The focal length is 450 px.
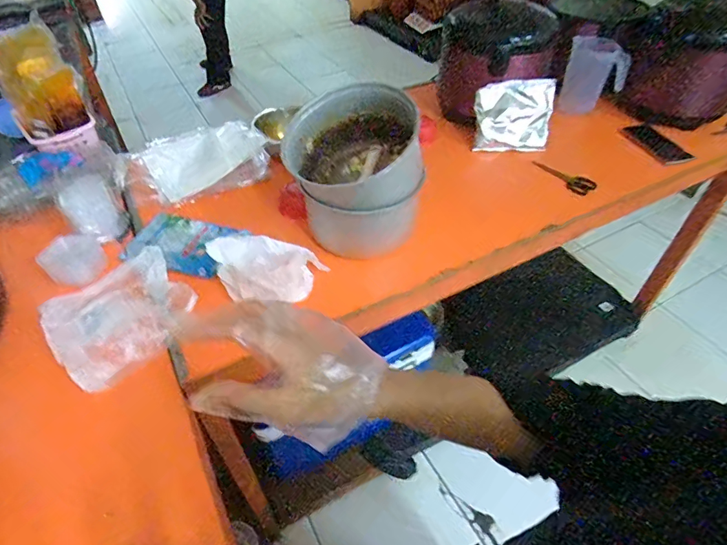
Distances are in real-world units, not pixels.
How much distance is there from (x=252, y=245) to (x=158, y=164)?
16.92 inches

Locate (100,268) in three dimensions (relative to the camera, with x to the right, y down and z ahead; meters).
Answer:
(-0.478, -0.008, 0.806)

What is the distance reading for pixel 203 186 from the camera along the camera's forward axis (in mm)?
965

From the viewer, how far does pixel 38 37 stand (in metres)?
1.01

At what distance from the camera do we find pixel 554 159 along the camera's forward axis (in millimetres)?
1071

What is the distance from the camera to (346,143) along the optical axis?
83.8cm

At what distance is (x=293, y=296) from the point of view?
0.74 metres

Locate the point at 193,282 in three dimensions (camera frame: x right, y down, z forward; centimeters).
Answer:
(-30.1, 1.8, 78.7)

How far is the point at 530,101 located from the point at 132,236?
3.009ft

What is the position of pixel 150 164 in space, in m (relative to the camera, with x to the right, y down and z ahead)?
(-0.501, -0.254, 1.043)

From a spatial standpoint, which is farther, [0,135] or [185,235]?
[0,135]

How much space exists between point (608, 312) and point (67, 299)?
923 millimetres

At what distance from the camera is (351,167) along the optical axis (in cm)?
86.4

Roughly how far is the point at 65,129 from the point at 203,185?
0.38 m

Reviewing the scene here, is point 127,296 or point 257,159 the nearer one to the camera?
point 127,296

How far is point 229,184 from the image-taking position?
0.99 metres

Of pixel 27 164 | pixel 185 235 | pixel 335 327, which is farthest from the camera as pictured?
pixel 27 164

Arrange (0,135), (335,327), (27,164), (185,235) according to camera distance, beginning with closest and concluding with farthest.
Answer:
1. (335,327)
2. (185,235)
3. (27,164)
4. (0,135)

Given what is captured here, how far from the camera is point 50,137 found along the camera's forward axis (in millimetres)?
1015

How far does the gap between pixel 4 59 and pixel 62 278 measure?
0.60 metres

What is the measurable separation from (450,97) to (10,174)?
101.2cm

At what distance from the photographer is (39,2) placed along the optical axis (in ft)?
6.72

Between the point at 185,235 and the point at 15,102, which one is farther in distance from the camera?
the point at 15,102
